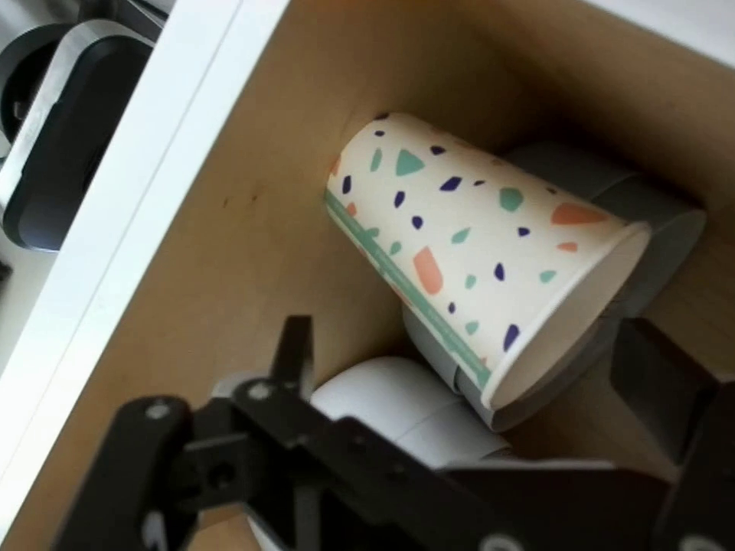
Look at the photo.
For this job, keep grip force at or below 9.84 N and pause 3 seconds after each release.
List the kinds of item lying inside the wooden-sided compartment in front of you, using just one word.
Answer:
Cups
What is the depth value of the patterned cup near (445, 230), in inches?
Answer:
8.0 inches.
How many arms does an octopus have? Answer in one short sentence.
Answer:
An octopus has eight arms.
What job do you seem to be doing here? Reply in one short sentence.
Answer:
I seem to be picking up or placing cups in a wooden-sided compartment.
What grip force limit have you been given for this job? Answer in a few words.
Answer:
At most 9.84 N
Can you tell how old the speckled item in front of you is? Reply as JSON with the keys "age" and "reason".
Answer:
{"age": null, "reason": "I can't tell its age from a photo."}
